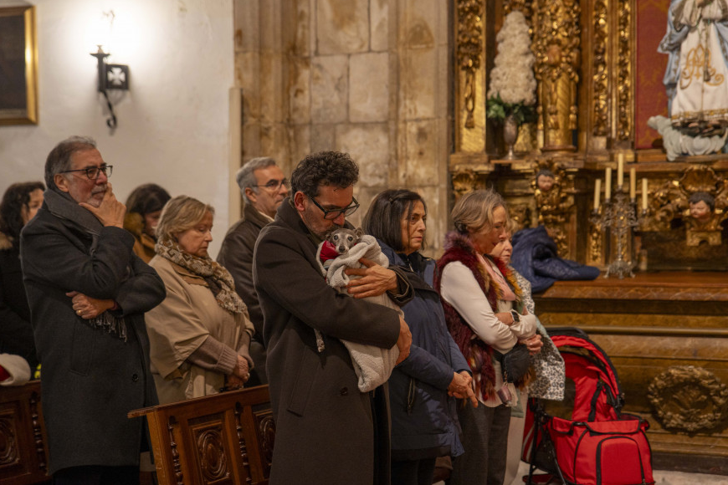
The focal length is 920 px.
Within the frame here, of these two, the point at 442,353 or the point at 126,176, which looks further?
the point at 126,176

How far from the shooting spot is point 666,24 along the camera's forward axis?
6.58 meters

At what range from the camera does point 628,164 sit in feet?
21.5

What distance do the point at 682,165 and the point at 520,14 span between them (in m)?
1.59

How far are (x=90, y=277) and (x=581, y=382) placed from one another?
2.49 metres

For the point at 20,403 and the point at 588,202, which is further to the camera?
the point at 588,202

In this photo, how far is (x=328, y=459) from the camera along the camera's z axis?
277 centimetres

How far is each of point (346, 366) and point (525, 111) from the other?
4.29 meters

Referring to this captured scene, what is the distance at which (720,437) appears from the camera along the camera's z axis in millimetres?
5112

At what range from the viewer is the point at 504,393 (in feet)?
12.9

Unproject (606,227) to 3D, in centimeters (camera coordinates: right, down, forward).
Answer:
(173, -11, 656)

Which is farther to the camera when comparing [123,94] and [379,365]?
[123,94]

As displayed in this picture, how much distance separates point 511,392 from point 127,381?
5.36 ft

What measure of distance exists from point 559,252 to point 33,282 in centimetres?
409

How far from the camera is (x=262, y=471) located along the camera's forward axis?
3594 mm

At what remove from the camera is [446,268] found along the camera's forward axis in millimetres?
3928

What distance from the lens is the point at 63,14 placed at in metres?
7.63

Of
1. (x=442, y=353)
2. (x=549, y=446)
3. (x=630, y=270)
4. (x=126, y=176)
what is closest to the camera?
(x=442, y=353)

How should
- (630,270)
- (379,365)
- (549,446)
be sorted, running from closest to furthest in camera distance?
(379,365) → (549,446) → (630,270)

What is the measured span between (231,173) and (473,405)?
3.77 m

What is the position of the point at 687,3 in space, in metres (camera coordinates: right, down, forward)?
(2.20, -1.63, 6.24)

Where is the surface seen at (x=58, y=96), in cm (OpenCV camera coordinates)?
(-255, -122, 764)

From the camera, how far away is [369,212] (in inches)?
146
